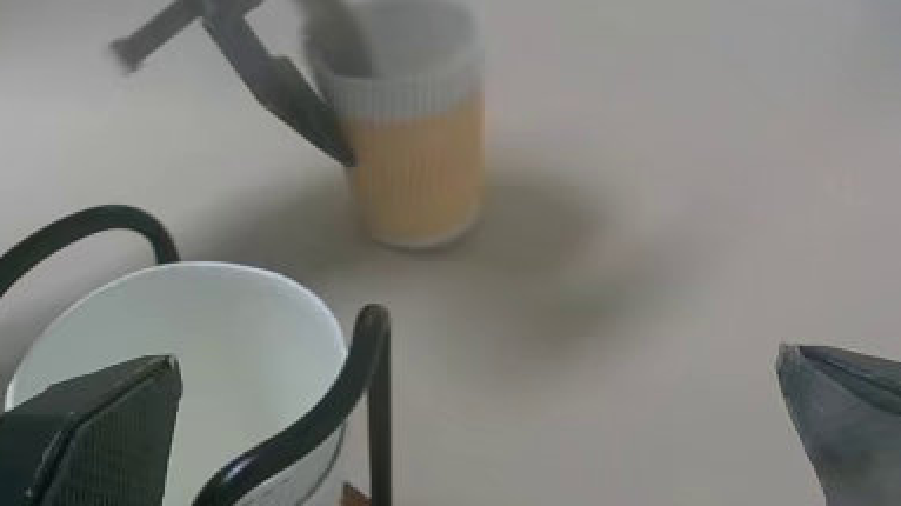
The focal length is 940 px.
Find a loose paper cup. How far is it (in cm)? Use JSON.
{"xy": [415, 123], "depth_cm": 34.9}
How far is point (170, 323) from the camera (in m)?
0.223
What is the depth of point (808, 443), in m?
0.095
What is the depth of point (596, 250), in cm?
41.5
